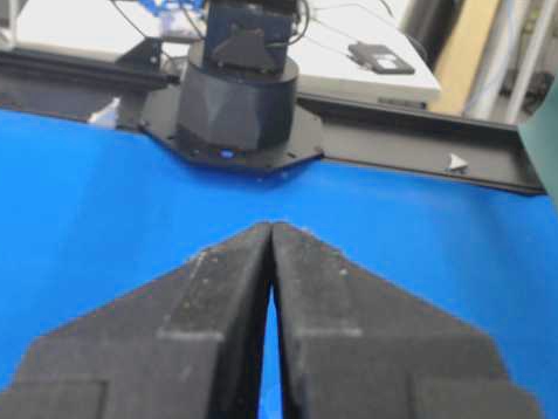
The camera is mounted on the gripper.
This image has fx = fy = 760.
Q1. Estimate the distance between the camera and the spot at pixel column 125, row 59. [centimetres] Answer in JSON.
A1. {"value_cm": 99.6}

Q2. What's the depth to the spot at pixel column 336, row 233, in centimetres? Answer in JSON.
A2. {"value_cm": 71.5}

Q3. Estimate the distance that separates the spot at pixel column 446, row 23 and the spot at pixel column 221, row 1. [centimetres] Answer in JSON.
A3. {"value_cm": 178.9}

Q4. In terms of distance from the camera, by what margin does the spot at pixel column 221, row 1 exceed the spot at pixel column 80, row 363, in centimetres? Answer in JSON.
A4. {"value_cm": 65.4}

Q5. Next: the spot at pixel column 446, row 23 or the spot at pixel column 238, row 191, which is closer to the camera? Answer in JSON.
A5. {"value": "spot at pixel column 238, row 191"}

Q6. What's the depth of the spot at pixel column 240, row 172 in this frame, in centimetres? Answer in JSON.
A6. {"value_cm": 78.0}

